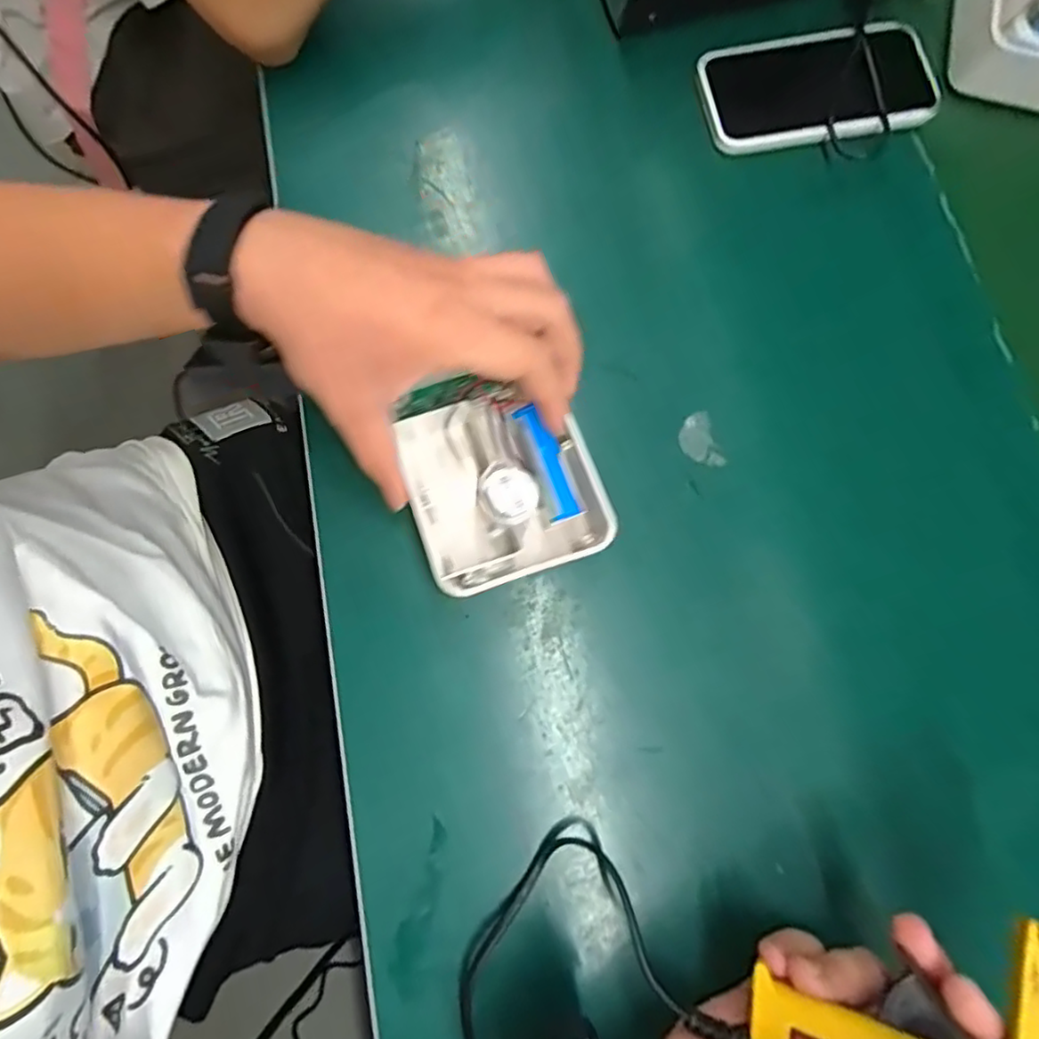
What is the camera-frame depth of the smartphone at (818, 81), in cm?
42.0
